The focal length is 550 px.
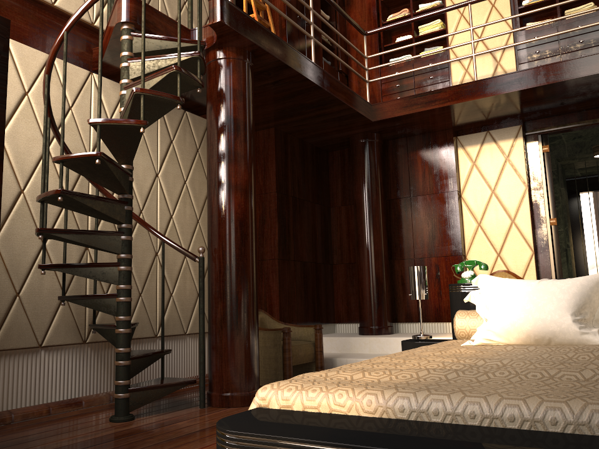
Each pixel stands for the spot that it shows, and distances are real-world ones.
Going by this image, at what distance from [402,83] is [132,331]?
394 centimetres

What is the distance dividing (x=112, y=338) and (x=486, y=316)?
1.95 m

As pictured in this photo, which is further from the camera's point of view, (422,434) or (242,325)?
(242,325)

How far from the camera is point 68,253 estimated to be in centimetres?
336

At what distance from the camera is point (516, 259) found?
4.99 m

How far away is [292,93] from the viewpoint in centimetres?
431

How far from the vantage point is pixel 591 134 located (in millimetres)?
6020

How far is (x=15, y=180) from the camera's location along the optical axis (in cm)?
311

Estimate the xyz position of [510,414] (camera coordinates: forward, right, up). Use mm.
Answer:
(1063, 402, -362)

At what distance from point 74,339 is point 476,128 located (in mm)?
3996

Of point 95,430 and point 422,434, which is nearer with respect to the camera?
point 422,434

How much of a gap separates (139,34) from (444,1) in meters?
3.70

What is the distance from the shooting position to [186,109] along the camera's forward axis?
15.0 ft

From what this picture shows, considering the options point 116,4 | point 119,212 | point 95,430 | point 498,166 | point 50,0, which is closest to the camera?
point 95,430

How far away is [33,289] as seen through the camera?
10.3 feet

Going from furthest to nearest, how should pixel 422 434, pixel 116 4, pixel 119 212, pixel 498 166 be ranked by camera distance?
pixel 498 166 → pixel 116 4 → pixel 119 212 → pixel 422 434

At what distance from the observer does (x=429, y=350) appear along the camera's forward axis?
2.15 meters

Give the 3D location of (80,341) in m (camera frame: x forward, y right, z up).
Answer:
(3.37, -1.34, -0.71)

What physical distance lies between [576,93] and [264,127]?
2632 millimetres

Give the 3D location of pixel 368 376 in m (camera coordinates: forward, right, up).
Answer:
(1.42, 0.18, -0.39)

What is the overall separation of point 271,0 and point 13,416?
4088 millimetres

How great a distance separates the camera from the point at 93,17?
3724mm

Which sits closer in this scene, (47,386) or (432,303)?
(47,386)
